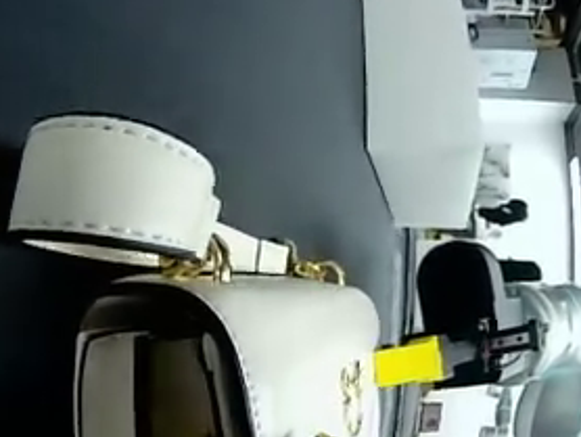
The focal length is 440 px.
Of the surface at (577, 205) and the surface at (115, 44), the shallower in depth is the surface at (115, 44).
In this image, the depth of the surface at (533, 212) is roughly 16.4 ft.
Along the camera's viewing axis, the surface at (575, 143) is 15.5 ft out.
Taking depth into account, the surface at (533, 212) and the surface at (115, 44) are 18.9 ft apart.
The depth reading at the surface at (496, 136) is 17.1 ft.
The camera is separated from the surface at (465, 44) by 1.8 ft.
